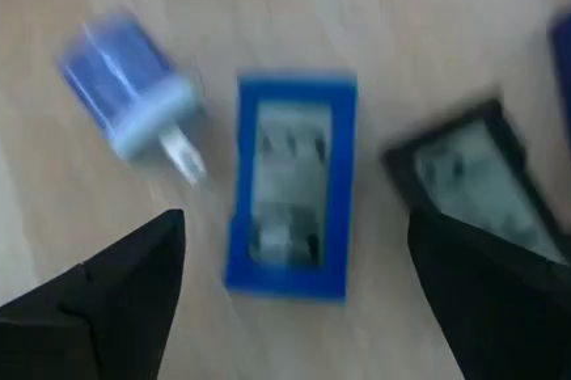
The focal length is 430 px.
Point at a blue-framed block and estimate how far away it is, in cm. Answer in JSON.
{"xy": [295, 87], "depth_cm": 14.1}
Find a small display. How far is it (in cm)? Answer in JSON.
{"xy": [295, 123], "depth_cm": 14.1}
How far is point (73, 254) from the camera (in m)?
0.164
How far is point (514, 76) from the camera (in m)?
0.147
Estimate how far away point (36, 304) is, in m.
0.061
